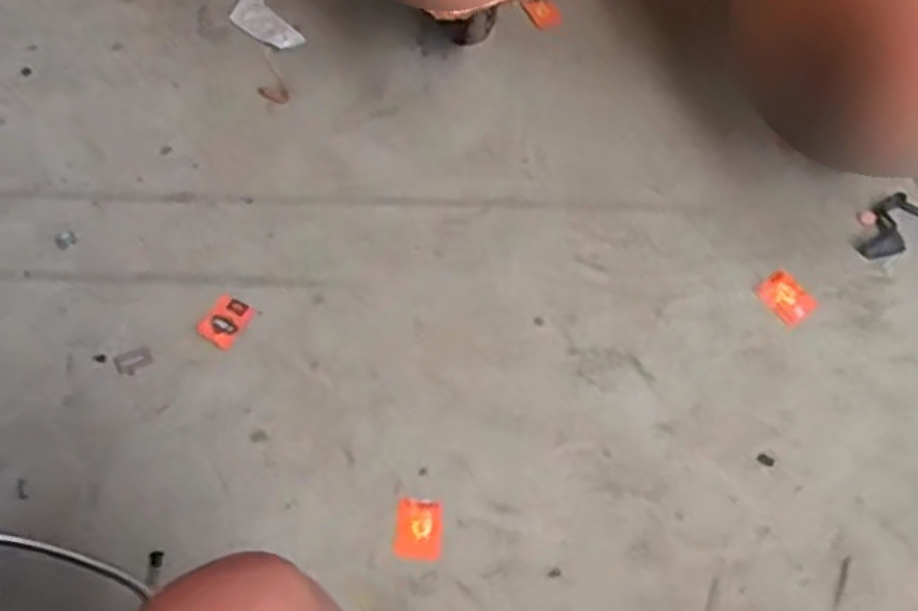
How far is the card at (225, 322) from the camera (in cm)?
115.4
